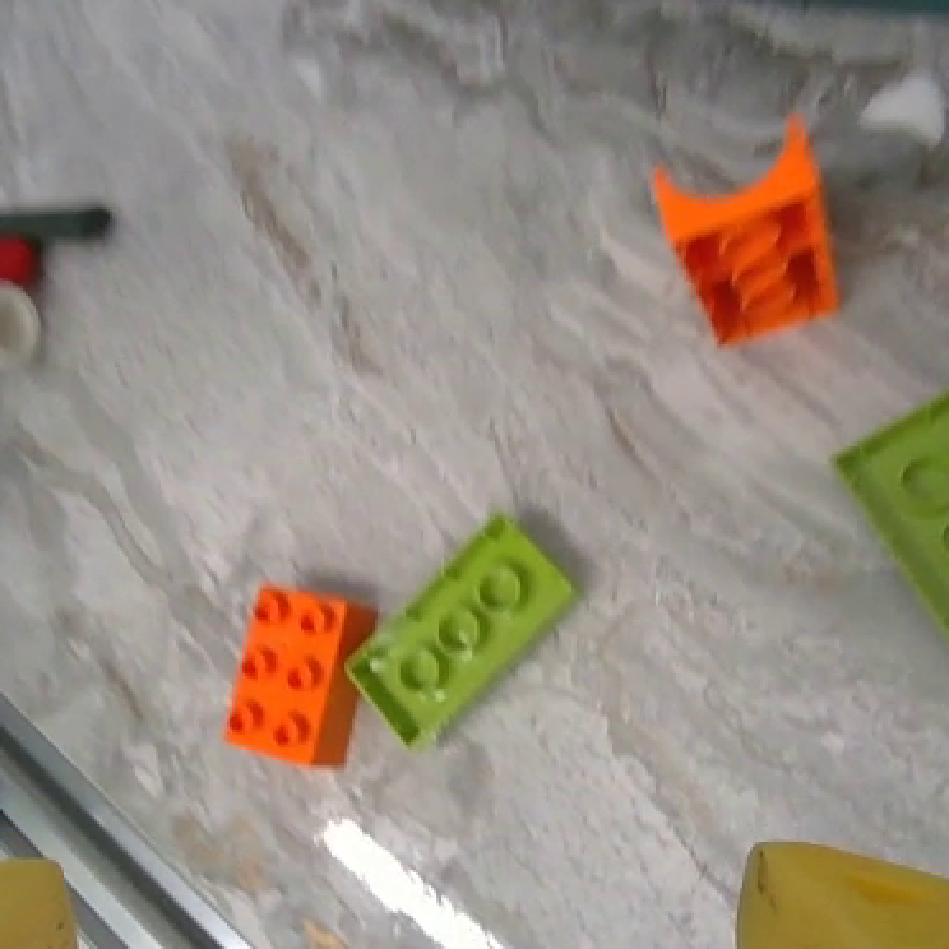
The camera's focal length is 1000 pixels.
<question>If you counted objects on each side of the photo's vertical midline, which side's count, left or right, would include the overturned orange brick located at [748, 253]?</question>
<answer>right</answer>
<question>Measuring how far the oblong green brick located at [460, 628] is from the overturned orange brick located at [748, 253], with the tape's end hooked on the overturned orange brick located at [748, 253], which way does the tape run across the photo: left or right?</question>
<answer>left</answer>
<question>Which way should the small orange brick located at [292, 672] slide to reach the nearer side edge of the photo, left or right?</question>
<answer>left</answer>
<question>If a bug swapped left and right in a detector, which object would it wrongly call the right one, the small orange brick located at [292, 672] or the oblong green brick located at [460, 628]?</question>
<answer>the small orange brick</answer>
